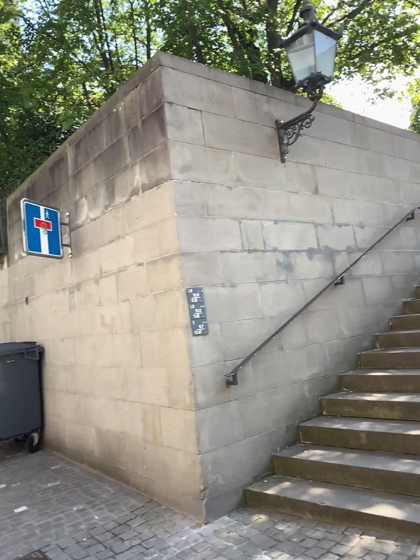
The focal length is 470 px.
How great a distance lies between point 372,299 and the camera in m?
4.91

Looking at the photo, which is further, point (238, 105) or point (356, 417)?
point (238, 105)

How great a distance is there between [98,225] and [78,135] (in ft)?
3.60

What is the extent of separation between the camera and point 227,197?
12.7ft

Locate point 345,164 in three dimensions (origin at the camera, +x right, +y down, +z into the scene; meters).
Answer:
(1.44, -1.22, 4.99)

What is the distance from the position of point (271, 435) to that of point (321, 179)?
2546 mm

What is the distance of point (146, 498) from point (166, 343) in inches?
50.8

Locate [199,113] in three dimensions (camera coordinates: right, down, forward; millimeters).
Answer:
(-96, -1344, 3807)

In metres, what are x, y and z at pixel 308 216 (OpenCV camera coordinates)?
(0.94, -0.60, 4.50)

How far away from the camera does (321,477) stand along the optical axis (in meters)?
3.26

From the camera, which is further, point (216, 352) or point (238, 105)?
point (238, 105)

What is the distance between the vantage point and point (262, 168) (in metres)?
4.19

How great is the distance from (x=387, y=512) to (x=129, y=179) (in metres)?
3.09

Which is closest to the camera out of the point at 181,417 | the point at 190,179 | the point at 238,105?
the point at 181,417

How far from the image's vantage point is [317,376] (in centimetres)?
418

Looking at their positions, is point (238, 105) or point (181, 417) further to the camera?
point (238, 105)

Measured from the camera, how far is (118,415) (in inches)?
164

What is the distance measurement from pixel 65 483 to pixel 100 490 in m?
0.47

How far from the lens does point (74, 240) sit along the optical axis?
16.1 ft

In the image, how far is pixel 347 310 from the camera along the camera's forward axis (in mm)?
4625

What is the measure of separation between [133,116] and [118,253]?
118 cm

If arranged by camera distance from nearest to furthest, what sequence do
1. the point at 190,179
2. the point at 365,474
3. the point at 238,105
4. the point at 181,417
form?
1. the point at 365,474
2. the point at 181,417
3. the point at 190,179
4. the point at 238,105

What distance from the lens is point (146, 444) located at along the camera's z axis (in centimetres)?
379
